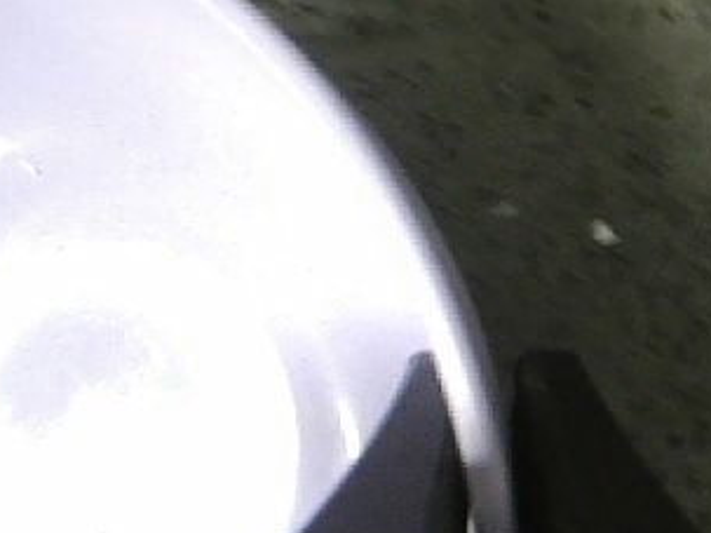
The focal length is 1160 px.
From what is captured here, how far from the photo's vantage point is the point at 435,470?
9.3 cm

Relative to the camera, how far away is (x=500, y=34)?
0.163 metres

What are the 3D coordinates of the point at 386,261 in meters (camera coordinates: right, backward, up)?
(0.004, -0.143, 0.001)

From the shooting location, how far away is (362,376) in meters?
0.153

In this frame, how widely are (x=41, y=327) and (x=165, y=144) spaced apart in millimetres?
34

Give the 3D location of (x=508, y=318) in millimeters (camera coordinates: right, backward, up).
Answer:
(21, -165, -7)

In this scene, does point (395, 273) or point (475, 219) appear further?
point (475, 219)

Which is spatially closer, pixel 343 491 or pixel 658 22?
pixel 343 491

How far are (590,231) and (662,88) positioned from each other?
22mm

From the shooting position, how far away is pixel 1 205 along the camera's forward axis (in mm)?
170

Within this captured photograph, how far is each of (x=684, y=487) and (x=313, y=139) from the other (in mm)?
66

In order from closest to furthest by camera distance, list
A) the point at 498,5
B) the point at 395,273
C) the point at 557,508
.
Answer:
the point at 557,508, the point at 395,273, the point at 498,5

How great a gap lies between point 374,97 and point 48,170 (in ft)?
0.151

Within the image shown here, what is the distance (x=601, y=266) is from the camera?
15.8 centimetres

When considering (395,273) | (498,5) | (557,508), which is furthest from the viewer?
(498,5)

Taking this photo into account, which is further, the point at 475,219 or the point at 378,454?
the point at 475,219

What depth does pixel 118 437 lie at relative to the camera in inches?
6.70

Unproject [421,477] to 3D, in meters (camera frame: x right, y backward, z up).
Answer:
(0.005, -0.092, -0.016)

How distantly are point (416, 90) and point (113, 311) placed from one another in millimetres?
52

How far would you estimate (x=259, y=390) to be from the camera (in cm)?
16.4

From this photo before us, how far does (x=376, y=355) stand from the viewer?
0.150m

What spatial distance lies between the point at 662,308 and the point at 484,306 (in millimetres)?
25

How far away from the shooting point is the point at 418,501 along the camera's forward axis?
0.292 ft
